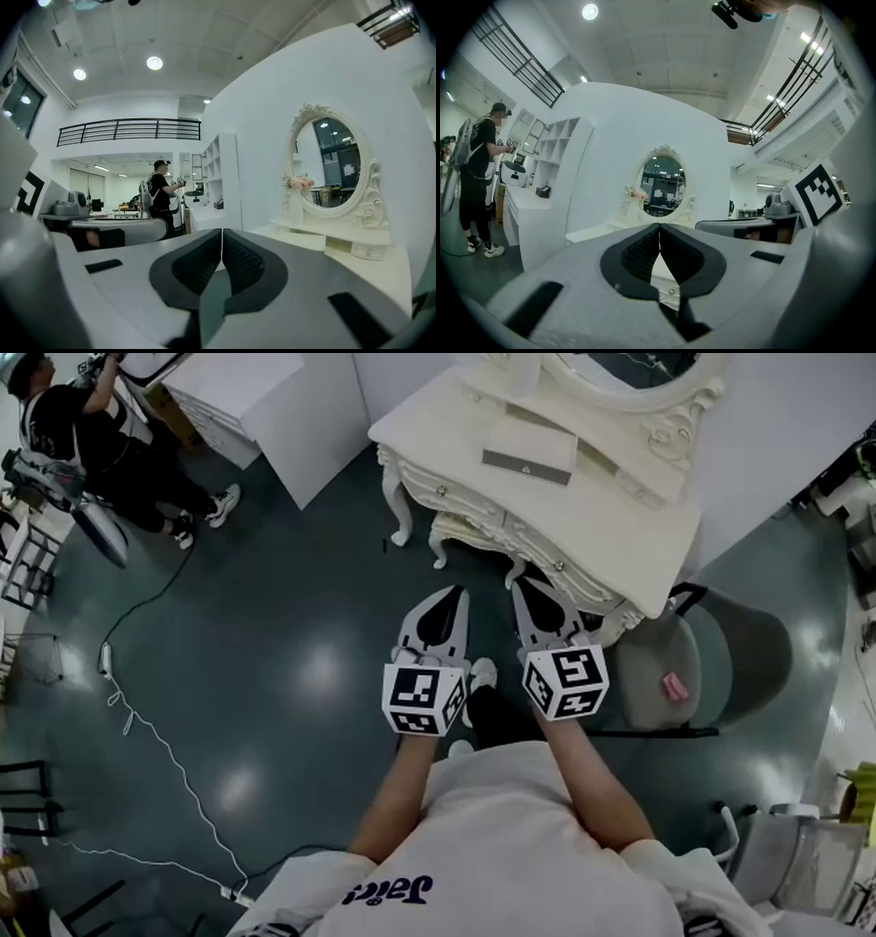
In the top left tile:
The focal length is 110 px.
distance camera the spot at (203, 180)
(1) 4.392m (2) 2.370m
2
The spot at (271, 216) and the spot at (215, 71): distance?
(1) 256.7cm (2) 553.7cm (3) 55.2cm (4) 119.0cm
2
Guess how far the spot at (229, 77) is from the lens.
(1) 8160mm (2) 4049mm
2
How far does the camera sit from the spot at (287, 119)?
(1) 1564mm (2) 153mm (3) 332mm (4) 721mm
4
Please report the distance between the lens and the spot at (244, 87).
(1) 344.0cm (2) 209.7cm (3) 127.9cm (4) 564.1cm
3
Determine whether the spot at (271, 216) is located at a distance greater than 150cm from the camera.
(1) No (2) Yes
1
